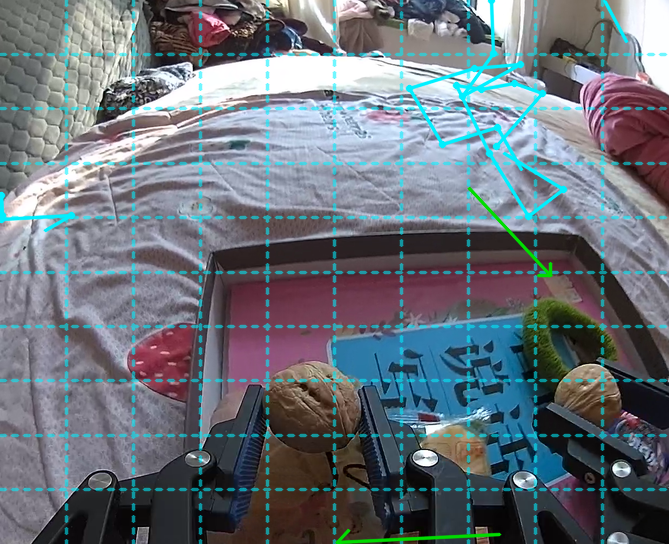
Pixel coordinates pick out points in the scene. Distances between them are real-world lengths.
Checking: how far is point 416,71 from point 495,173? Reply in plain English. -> My estimate is 854 millimeters.
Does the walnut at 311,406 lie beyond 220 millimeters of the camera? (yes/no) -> no
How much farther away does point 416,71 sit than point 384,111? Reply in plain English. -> About 464 millimeters further away.
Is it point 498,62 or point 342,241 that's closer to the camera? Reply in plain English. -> Point 342,241.
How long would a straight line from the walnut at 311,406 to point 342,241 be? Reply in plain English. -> Straight line: 138 millimeters.
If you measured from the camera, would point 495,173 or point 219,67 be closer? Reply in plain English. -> Point 495,173 is nearer.
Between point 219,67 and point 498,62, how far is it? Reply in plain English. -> It's about 2271 millimeters.
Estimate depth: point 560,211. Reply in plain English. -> I'd estimate 308 millimeters.
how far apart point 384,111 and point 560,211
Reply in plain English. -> That's roughly 327 millimeters.
